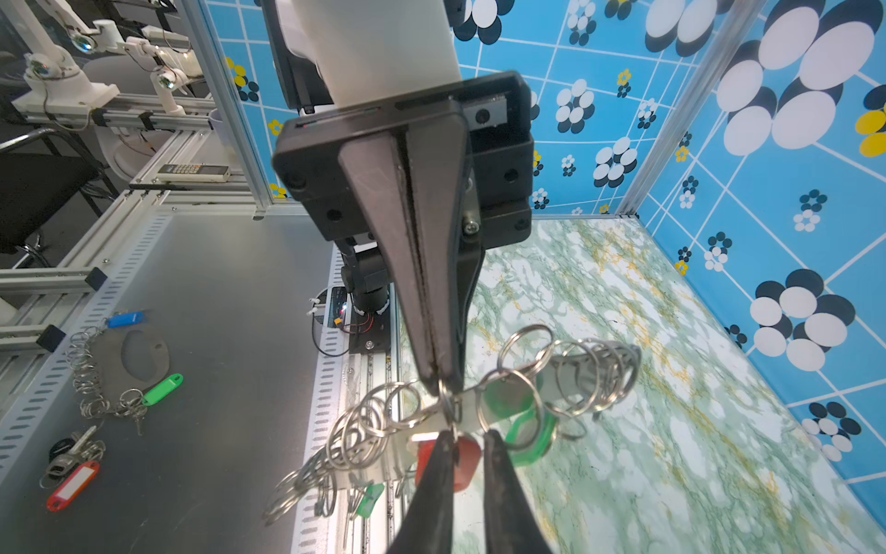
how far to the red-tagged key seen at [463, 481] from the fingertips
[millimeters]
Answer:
9
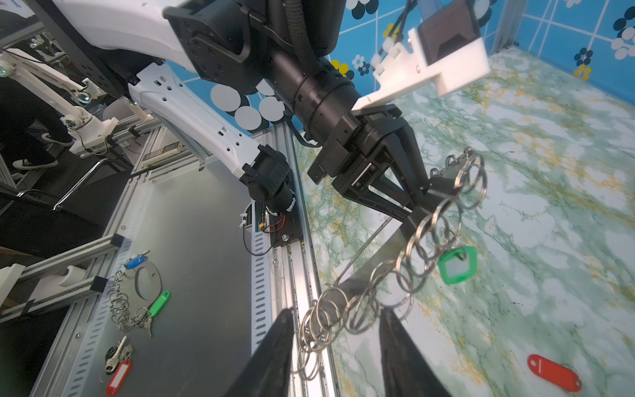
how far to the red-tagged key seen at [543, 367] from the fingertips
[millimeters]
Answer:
353
